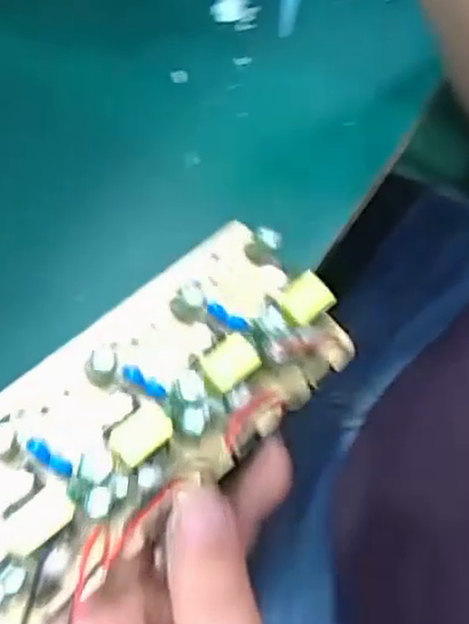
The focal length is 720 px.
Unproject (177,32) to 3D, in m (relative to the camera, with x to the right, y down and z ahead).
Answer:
(-0.033, -0.162, 0.400)

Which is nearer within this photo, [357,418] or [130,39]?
[130,39]

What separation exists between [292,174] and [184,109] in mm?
69

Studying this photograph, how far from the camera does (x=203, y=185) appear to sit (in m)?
0.39

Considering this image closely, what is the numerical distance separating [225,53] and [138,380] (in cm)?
24.2

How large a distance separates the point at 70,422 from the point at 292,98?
24.7 centimetres

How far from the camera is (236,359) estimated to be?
22.3cm

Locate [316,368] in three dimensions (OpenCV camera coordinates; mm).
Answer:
(26, 18, 244)

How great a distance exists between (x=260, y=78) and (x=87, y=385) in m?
0.24

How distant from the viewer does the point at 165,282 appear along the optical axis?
0.24m

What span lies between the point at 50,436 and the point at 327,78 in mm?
270

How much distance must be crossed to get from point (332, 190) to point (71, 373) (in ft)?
0.71

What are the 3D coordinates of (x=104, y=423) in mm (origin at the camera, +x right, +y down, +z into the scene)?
(-39, 33, 218)

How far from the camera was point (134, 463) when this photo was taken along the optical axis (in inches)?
8.02

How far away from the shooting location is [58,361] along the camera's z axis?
0.729 ft

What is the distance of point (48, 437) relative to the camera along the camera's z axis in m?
0.21

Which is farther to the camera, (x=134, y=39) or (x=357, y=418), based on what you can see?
(x=357, y=418)

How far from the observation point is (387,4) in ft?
1.34

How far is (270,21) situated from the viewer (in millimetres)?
406

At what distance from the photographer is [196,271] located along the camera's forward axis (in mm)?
246
